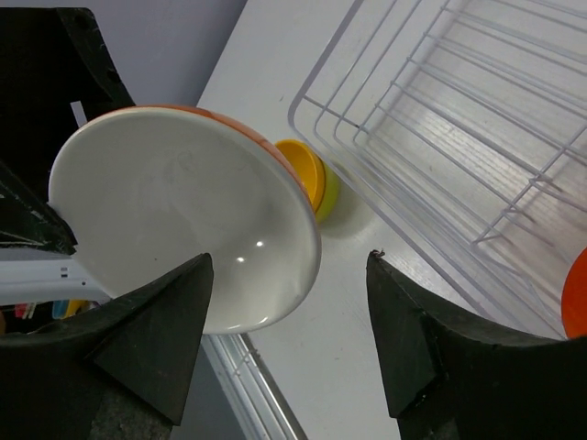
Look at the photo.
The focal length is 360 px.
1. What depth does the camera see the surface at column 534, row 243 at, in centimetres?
~32.0 cm.
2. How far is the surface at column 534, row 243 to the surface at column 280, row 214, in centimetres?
~27.3 cm.
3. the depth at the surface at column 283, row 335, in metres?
~0.507 m.
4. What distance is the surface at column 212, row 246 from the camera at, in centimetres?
~18.1 cm.
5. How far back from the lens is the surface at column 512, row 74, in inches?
~13.2 in.
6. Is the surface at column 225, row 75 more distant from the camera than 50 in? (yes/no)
No.
